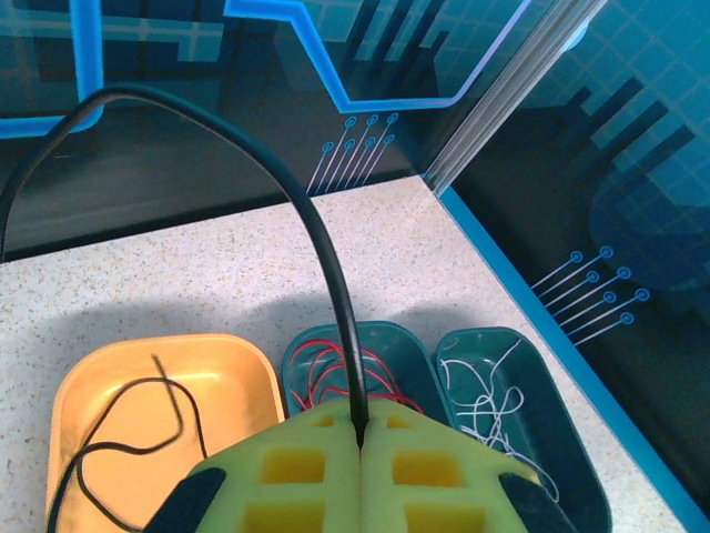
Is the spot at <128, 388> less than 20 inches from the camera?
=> Yes.
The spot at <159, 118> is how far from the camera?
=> About 14.7 inches.
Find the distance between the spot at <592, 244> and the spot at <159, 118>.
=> About 22.9 inches.
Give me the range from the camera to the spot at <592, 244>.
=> About 24.6 inches.
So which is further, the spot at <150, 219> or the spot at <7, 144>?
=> The spot at <150, 219>.
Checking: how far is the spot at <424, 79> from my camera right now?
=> About 21.2 inches.
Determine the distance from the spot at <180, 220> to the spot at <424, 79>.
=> About 13.5 inches.
